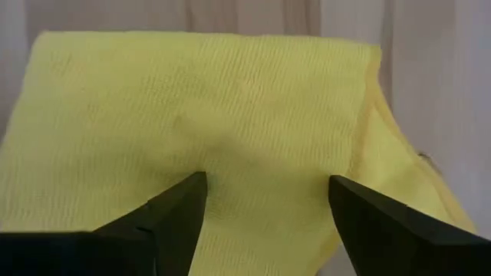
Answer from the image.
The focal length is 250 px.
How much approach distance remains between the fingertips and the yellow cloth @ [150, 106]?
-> 8 mm
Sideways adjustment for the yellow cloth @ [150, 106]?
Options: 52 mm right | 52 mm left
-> 52 mm left
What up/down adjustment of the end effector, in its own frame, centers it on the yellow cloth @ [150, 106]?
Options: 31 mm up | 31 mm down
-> 31 mm up
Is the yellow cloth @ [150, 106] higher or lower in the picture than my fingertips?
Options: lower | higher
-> higher
